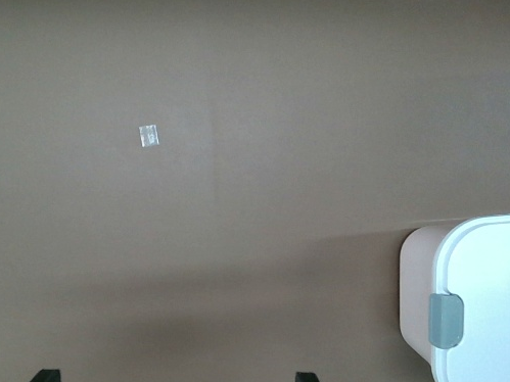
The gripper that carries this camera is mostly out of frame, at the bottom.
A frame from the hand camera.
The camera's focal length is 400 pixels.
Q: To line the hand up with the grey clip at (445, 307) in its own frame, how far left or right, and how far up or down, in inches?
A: Right by 11.3 inches / down by 2.0 inches.
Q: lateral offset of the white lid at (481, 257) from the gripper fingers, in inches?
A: Right by 13.0 inches.
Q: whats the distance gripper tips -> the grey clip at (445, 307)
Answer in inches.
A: 16.2 inches.
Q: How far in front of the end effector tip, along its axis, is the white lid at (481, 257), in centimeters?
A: 29.2 centimeters.
